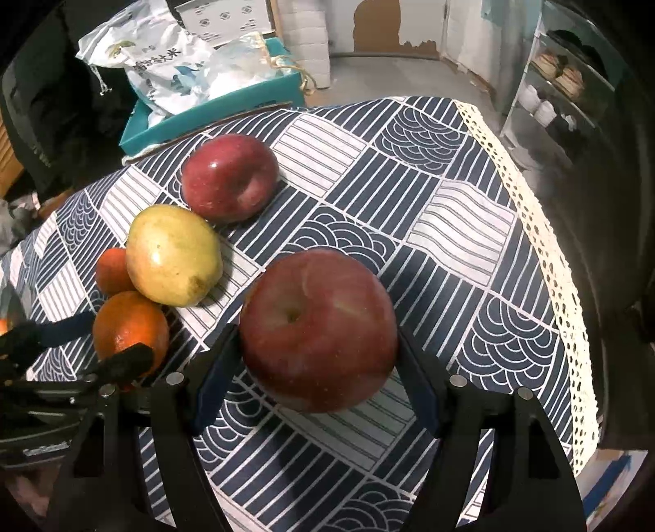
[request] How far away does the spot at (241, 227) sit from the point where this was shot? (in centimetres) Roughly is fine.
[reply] 20 cm.
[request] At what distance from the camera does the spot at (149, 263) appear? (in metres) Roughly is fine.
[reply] 0.14 m.
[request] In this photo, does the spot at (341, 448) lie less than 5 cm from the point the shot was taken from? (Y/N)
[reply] N.
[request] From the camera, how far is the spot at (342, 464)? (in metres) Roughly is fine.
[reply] 0.12 m.
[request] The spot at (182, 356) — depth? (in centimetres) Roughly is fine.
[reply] 16 cm.
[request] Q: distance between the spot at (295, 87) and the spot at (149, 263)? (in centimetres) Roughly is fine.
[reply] 37 cm.
